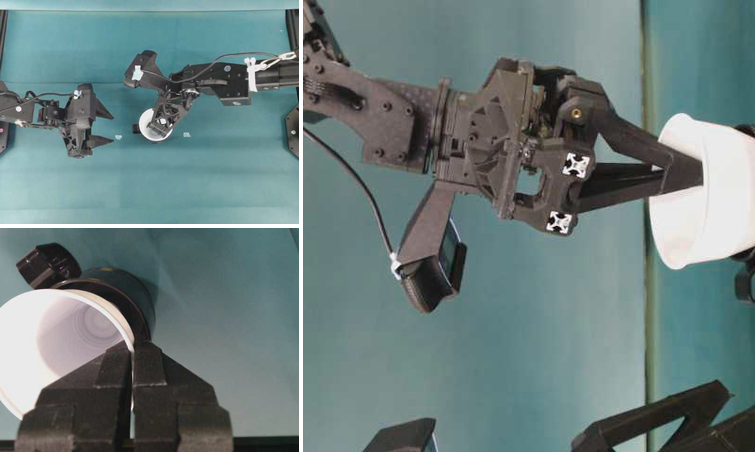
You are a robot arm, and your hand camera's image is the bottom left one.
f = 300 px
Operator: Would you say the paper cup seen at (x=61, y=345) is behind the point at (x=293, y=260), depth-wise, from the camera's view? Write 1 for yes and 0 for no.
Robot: 0
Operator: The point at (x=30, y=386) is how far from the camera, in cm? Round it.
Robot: The point at (x=30, y=386) appears at a camera distance of 17cm.
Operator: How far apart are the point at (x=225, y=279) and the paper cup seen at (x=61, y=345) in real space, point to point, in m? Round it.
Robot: Between the point at (x=225, y=279) and the paper cup seen at (x=61, y=345), the distance is 0.13m.
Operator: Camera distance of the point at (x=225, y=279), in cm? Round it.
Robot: From the lens, the point at (x=225, y=279) is about 22cm away.
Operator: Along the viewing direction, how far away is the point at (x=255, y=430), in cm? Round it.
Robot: Looking through the camera, the point at (x=255, y=430) is about 27cm away.
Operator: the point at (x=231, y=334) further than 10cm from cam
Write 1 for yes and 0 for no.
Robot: 1
